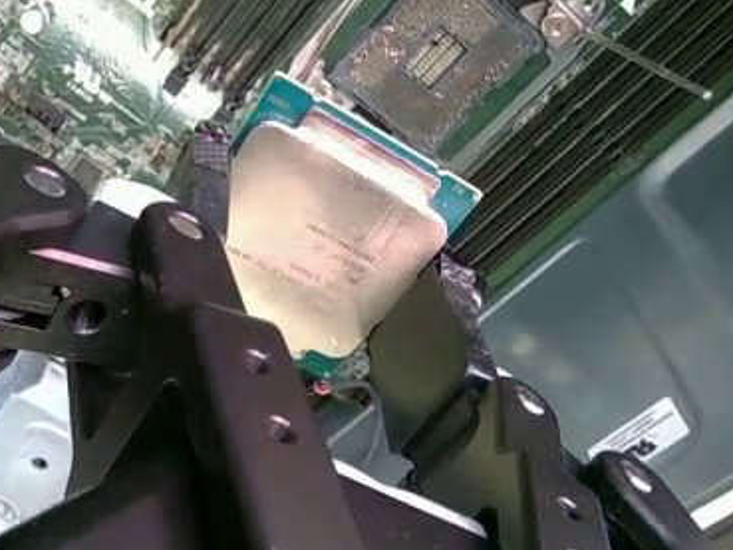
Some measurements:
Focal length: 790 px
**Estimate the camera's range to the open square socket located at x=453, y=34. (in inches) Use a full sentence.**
The open square socket located at x=453, y=34 has a depth from the camera of 11.2 in.

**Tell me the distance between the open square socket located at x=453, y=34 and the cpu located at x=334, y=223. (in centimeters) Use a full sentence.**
The direct distance between the open square socket located at x=453, y=34 and the cpu located at x=334, y=223 works out to 16.2 cm.

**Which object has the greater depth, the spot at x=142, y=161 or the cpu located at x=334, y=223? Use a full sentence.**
Seen from the camera, of the spot at x=142, y=161 and the cpu located at x=334, y=223 the further one is the spot at x=142, y=161.

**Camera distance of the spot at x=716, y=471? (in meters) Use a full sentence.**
The depth of the spot at x=716, y=471 is 0.216 m.

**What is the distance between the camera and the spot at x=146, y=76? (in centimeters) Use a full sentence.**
In camera coordinates, the spot at x=146, y=76 has a depth of 28.7 cm.

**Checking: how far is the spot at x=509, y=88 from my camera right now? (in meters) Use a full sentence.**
The distance between the lens and the spot at x=509, y=88 is 0.297 m.

